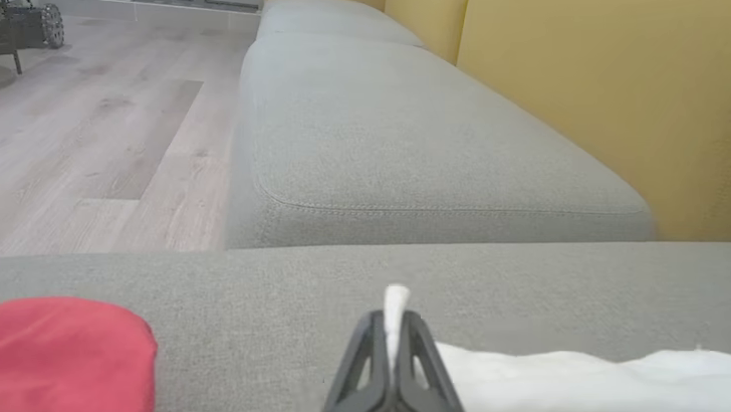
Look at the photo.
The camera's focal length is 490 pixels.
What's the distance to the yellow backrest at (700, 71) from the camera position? I'd estimate 65.3 cm.
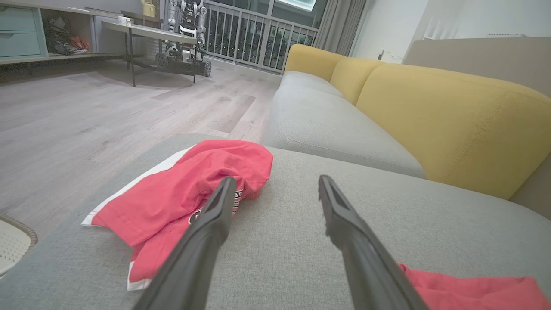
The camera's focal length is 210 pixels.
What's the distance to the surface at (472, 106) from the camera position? I'd estimate 65.6 cm.
